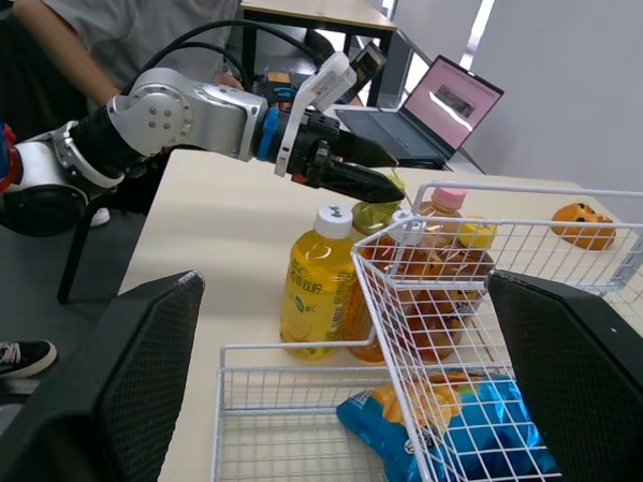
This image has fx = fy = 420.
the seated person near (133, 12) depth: 92 centimetres
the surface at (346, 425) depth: 33 centimetres
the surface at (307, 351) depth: 39 centimetres
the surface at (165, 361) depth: 8 centimetres
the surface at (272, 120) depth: 35 centimetres
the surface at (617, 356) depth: 6 centimetres
